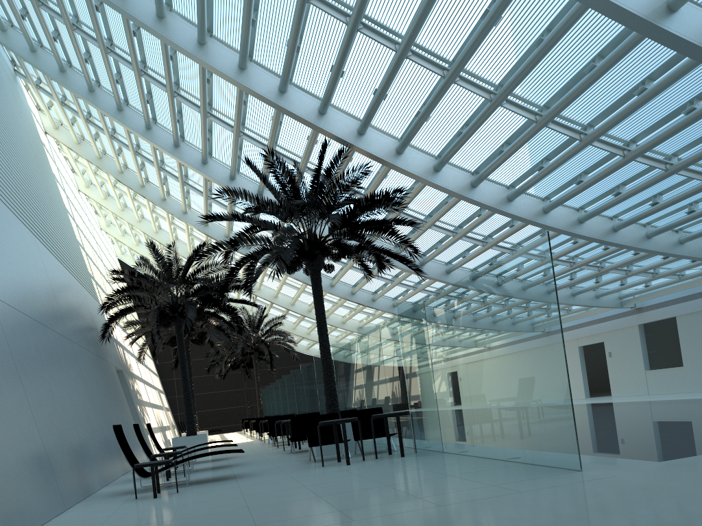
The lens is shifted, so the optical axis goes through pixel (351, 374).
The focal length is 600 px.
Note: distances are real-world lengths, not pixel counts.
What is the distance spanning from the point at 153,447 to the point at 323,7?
1695 cm

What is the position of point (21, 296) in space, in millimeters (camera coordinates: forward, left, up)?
(10360, 5710, 1352)

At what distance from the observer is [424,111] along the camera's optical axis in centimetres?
1178

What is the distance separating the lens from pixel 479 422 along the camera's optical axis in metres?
8.75

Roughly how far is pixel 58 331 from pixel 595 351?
2688 centimetres

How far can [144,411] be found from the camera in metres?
24.0

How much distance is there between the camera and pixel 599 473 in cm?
616

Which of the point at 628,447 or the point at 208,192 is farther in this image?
the point at 208,192

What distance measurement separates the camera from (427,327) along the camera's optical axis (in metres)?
10.3

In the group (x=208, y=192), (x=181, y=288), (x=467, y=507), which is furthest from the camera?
(x=208, y=192)

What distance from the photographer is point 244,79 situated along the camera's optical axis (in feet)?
42.2

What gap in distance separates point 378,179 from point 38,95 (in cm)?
1403

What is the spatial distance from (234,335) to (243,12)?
20.6 metres

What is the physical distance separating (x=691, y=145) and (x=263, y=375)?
3472cm

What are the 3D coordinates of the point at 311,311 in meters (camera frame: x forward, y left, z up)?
(31.46, 2.07, 3.31)

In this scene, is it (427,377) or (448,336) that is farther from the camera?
(427,377)

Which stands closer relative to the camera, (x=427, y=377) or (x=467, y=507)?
(x=467, y=507)

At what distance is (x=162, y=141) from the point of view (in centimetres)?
1835

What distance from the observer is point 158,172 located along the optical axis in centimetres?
2147

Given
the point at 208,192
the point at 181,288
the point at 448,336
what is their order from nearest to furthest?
1. the point at 448,336
2. the point at 181,288
3. the point at 208,192

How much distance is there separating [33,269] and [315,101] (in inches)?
273

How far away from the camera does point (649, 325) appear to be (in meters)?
24.1

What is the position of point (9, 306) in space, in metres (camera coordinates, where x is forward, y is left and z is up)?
(9.38, 5.35, 1.06)
